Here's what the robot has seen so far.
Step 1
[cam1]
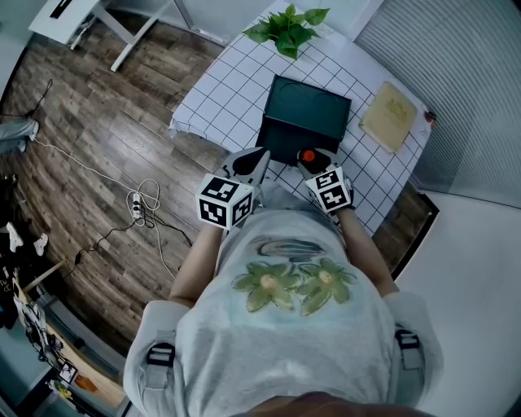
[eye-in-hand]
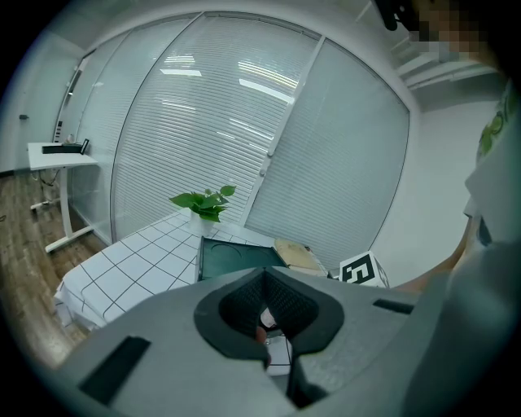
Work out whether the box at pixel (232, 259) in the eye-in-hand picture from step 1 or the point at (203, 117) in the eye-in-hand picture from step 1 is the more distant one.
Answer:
The point at (203, 117) in the eye-in-hand picture from step 1.
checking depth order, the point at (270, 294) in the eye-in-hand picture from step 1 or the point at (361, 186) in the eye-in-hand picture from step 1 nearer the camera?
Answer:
The point at (270, 294) in the eye-in-hand picture from step 1.
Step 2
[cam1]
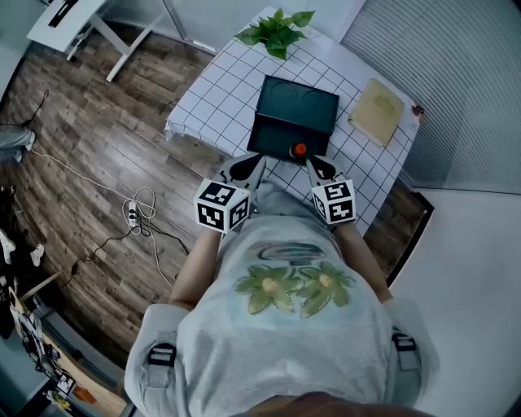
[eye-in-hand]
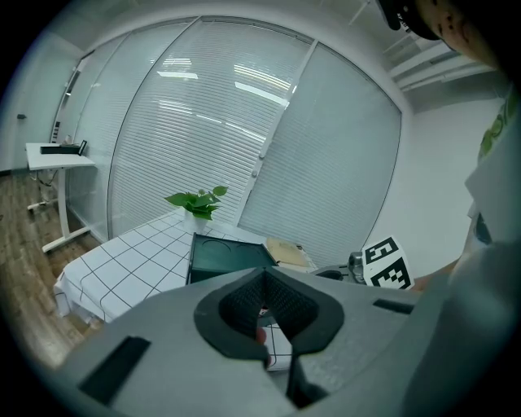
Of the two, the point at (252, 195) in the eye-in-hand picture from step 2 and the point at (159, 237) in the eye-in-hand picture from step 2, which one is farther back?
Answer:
The point at (252, 195) in the eye-in-hand picture from step 2.
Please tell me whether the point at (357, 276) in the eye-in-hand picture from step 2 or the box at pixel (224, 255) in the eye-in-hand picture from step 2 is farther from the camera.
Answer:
The box at pixel (224, 255) in the eye-in-hand picture from step 2.
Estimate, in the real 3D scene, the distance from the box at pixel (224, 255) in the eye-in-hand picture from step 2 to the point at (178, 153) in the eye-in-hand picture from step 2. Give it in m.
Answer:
Approximately 0.685 m.
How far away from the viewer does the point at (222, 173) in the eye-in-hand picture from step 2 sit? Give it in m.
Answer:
Approximately 0.674 m.
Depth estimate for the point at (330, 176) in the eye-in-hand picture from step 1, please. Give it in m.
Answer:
Approximately 0.697 m.
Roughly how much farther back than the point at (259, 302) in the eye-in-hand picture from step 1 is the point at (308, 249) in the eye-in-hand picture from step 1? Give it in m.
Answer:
Approximately 0.683 m.
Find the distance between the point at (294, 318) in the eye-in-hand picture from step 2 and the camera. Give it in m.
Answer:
Approximately 0.064 m.
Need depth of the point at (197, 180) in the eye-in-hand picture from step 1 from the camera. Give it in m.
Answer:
Approximately 0.649 m.
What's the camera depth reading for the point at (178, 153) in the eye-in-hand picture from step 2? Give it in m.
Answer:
Approximately 0.622 m.
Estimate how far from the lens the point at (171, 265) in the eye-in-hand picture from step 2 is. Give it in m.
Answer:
Approximately 0.272 m.
